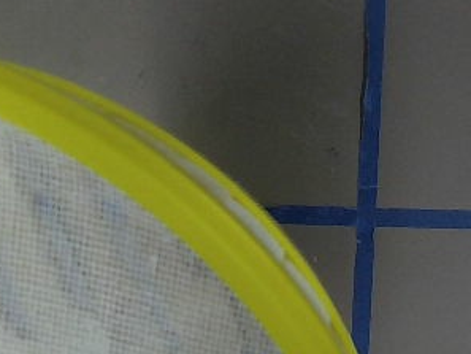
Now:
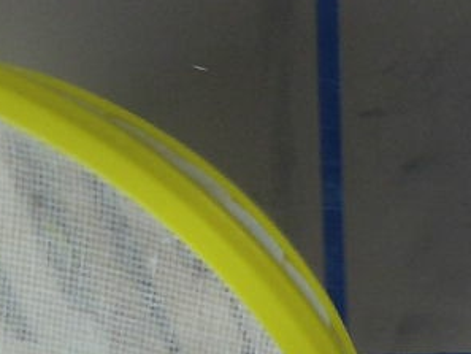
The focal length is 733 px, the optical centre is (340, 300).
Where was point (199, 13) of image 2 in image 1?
out of view
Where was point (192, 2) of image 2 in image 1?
out of view
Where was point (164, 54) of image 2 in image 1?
out of view
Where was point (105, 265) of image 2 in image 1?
moved
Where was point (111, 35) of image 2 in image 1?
out of view
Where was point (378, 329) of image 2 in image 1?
out of view
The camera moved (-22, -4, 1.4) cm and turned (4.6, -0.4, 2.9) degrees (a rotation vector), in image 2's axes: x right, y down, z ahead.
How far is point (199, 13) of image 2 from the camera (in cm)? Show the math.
In image 1: out of view, so can't triangulate
Depth by eye ≈ 32.6 cm
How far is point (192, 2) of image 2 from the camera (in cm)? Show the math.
In image 1: out of view, so can't triangulate
Depth by eye ≈ 32.5 cm
